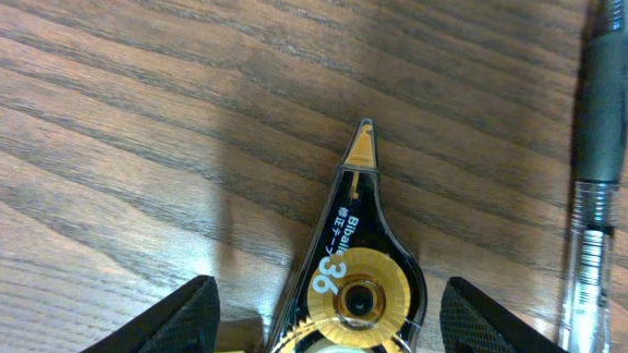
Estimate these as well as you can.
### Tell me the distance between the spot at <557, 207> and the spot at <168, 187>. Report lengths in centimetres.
12.0 cm

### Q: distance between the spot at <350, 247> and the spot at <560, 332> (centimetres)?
7.8 cm

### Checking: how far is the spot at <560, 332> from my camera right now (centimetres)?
11.0 cm

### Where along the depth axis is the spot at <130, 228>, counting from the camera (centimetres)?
11.0 cm

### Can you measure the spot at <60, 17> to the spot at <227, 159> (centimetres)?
6.3 cm

